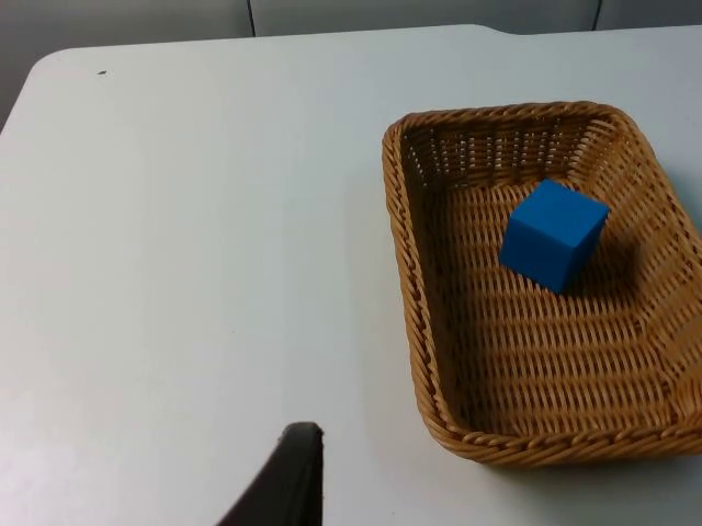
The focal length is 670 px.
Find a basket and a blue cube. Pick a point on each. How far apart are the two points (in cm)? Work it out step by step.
Basket: at (412, 274), depth ~ 43.9 cm
Blue cube: at (554, 235), depth ~ 45.8 cm
Gap across the image ~ 10.1 cm
Depth gap = 45.8 - 43.9 = 1.9 cm
Total distance = sqrt(gap across the image**2 + depth gap**2) = sqrt(10.1**2 + 1.9**2) = 10.3 cm
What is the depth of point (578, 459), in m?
0.365
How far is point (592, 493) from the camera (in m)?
0.407
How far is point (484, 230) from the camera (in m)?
0.541
